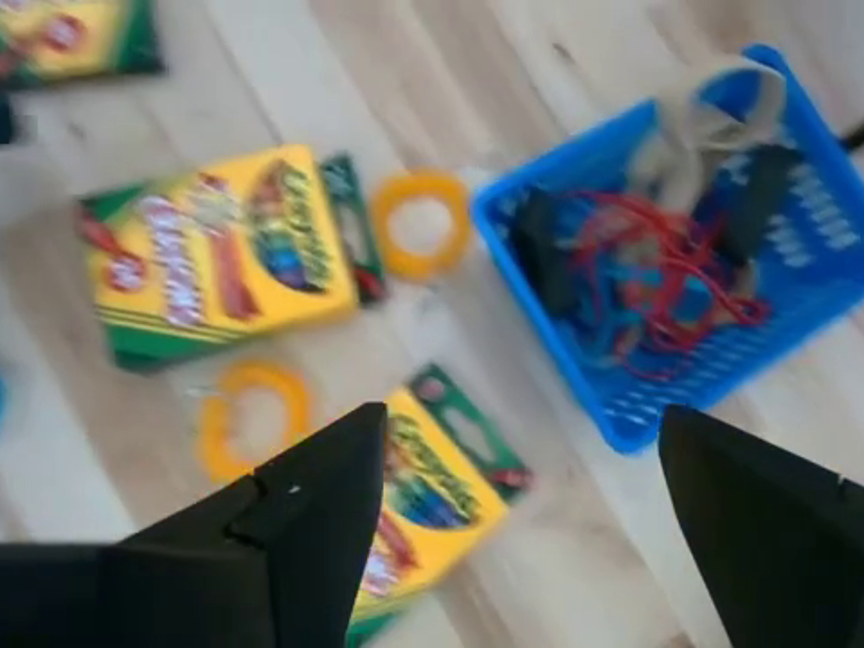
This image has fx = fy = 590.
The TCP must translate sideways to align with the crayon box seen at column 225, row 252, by 11 centimeters to the left.
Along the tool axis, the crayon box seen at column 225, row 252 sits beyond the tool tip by 13 centimeters.
